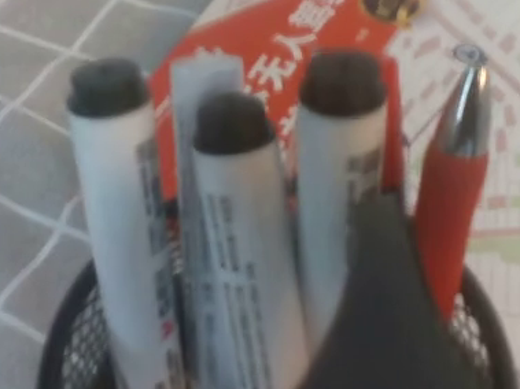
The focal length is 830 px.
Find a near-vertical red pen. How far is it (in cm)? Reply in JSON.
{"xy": [450, 177], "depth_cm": 15.6}
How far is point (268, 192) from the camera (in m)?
0.156
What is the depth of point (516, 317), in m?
0.253
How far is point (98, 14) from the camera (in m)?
0.380
